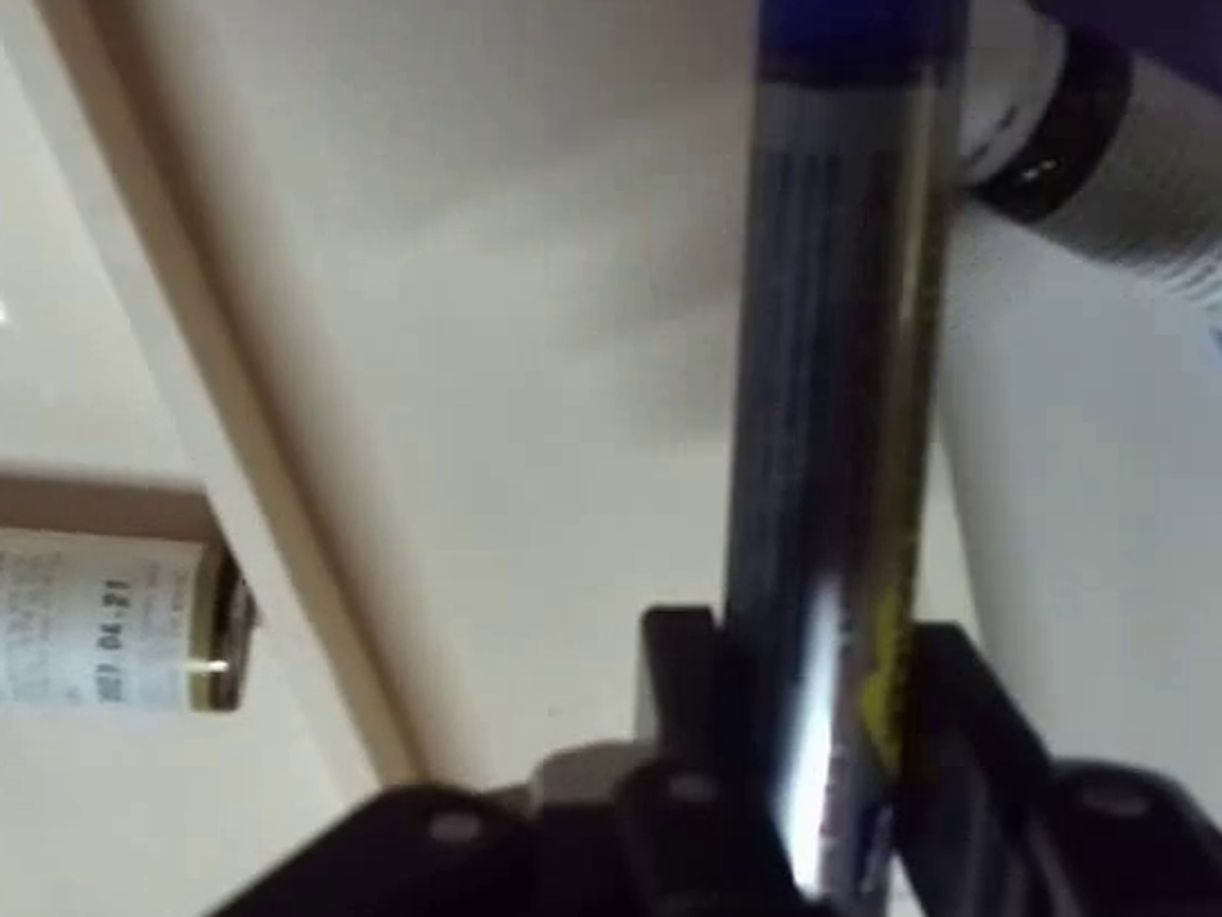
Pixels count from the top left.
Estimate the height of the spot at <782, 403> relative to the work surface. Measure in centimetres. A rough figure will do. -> Its height is 8 centimetres.
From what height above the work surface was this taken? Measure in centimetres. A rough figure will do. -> The camera is at 21 centimetres.
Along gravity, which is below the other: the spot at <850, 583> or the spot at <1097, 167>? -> The spot at <1097, 167> is lower.
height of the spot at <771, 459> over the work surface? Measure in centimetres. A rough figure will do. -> It's 8 centimetres up.
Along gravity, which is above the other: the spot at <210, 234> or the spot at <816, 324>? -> It's the spot at <816, 324>.
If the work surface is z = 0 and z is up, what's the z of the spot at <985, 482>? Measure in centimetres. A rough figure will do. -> It's 0 centimetres up.
